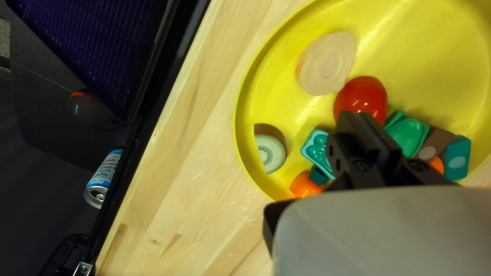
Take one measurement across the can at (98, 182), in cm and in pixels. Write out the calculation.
Actual size ≈ 11.3 cm
Edges: (90, 204), (111, 151)
Apparent size = √((111 - 90)² + (204 - 151)²) = 57 px
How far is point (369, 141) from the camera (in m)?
0.120
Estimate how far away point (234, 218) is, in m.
0.348
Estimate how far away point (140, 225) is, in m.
0.358
